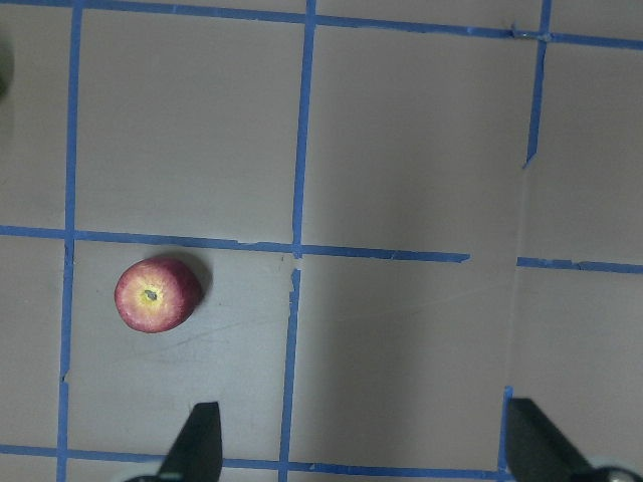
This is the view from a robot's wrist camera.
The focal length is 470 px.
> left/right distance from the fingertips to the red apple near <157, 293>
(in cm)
left by 17.2
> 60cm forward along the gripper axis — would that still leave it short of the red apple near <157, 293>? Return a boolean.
False
